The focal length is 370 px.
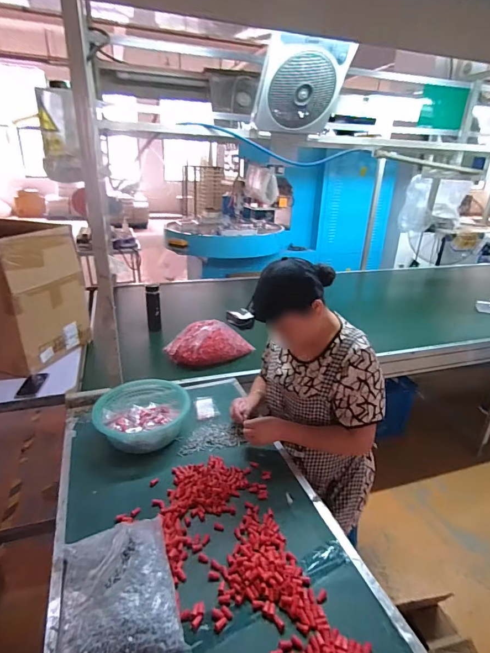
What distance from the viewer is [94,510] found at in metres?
0.869

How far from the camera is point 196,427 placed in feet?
3.774

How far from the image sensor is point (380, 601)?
69.1 cm

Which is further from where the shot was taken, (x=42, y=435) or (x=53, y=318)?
(x=42, y=435)

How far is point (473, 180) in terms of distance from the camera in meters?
2.335

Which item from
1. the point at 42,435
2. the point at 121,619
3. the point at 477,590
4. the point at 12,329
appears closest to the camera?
the point at 121,619

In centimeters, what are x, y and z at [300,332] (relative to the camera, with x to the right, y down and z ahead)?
(15.5, 1.8, 103.6)

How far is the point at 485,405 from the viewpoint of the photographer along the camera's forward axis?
2.105 meters

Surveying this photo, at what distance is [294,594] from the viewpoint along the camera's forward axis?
2.268 feet

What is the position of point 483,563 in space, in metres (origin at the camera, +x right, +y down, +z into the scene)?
(1.011, 1.007, 1.539)

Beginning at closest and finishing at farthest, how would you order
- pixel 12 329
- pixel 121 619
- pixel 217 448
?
pixel 121 619, pixel 217 448, pixel 12 329

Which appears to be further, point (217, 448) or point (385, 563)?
point (385, 563)

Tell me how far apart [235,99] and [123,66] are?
24.88 inches

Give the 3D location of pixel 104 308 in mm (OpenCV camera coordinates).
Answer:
(-448, -55, 1178)

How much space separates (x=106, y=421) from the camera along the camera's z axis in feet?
3.576

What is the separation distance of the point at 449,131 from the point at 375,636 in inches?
103.55

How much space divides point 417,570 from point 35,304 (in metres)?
1.888

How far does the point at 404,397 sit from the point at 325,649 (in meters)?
1.884

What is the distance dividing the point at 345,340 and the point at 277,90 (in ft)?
3.299

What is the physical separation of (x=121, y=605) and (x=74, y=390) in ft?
2.680

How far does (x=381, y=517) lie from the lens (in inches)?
67.91

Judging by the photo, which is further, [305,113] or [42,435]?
[42,435]

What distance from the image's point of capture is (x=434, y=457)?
2241 mm
